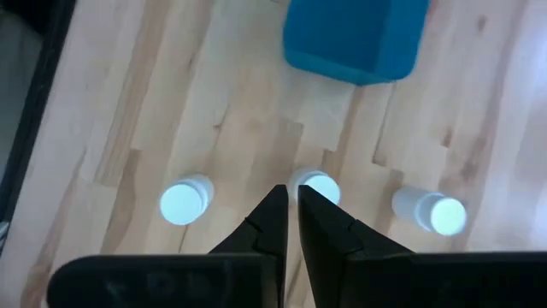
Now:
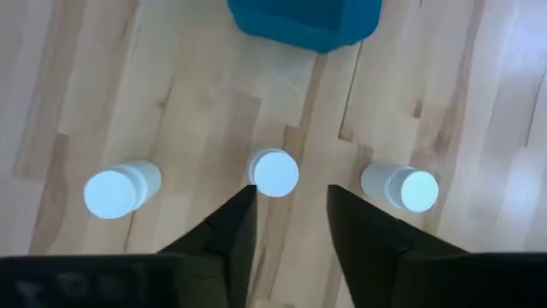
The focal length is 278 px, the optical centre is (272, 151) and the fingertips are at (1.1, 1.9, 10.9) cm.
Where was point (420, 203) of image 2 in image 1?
[449, 227]
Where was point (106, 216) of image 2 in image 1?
[178, 222]
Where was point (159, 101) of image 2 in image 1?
[215, 124]
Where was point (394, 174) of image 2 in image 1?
[423, 198]
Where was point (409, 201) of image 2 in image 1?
[438, 225]
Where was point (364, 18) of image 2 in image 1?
[400, 61]
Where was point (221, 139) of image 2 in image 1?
[267, 158]
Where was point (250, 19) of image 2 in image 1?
[297, 56]
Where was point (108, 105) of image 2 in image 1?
[174, 125]
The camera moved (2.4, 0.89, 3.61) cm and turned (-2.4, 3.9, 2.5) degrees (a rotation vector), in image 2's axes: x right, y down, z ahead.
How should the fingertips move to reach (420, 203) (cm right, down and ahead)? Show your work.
In image 1: (449, 227)
Lens distortion: small
Corrected for the turn = (449, 227) rotated by (2.4, -3.9, -2.5) degrees = (425, 205)
Parallax in x = 425 - 420 = 5 px, too small to triangulate
Depth by eye ≈ 23.3 cm
Right of the camera ≈ 12.6 cm
Down from the camera ≈ 4.4 cm
Offset = (right, down, depth) - fingertips = (12.6, 4.4, 23.3) - (1.1, 1.9, 10.9) = (11.5, 2.5, 12.4) cm
Between the fingers? no
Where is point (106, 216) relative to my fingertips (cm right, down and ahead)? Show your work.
In image 1: (178, 222)
Lens distortion: small
Corrected for the turn = (178, 222) rotated by (2.4, -3.9, -2.5) degrees = (160, 216)
Parallax in x = 160 - 106 = 54 px
Pixels from centre = 160 - 272 = -112 px
Depth = (focal length · move right - pixels from centre · move ahead) / parallax = (278 · 2.4 - (-112) · 3.61) / 54 = (667.2 - (-404.32)) / 54 = 1071.52 / 54 = 19.8 cm
Right of the camera ≈ -12.0 cm
Down from the camera ≈ 4.6 cm
Offset = (right, down, depth) - fingertips = (-12.0, 4.6, 19.8) - (1.1, 1.9, 10.9) = (-13.1, 2.7, 8.9) cm
Between the fingers? no
